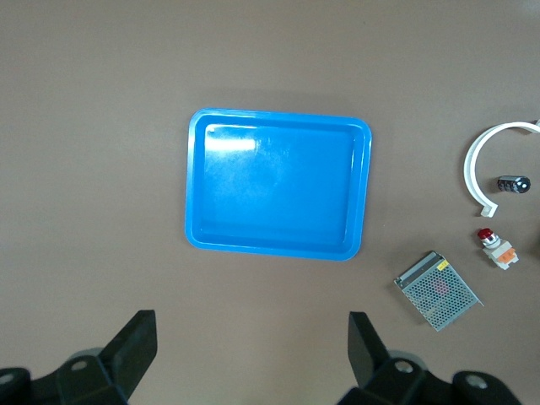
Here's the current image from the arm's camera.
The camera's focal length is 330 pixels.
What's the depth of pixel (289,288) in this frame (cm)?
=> About 66 cm.
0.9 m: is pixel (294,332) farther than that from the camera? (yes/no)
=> no
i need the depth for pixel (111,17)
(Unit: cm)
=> I'd estimate 61 cm.
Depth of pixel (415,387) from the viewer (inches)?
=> Roughly 4 in.
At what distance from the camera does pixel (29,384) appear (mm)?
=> Looks like 101 mm.
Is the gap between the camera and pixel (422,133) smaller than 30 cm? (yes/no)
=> no
